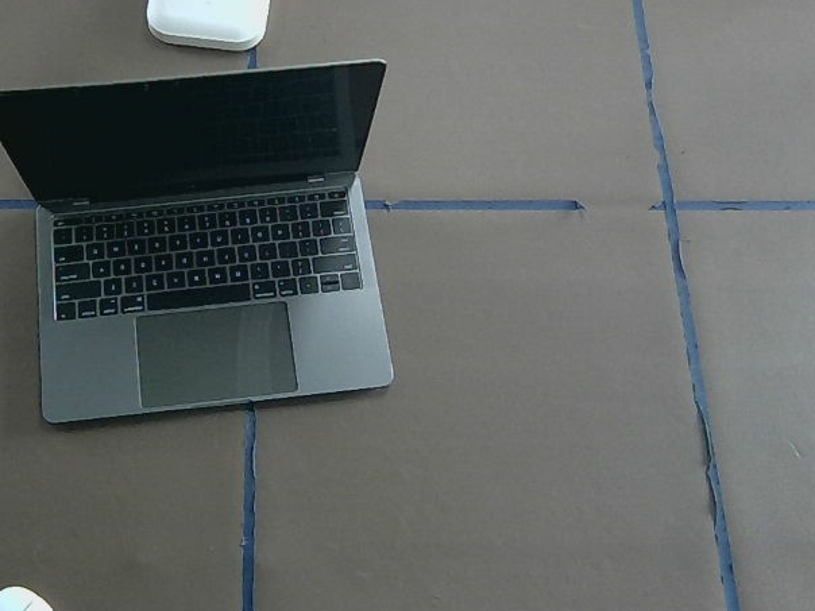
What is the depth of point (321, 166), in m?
0.90
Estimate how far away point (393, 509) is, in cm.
79.6
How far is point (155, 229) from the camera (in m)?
0.88
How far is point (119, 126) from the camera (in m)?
0.90
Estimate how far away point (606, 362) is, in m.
0.85
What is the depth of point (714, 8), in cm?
98.3
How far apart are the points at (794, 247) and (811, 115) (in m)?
0.15
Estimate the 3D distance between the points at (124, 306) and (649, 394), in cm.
47.3
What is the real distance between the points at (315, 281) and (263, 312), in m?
0.06
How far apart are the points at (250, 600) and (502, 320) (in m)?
0.34
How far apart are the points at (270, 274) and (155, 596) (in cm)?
29.8
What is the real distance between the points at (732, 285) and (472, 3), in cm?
38.3
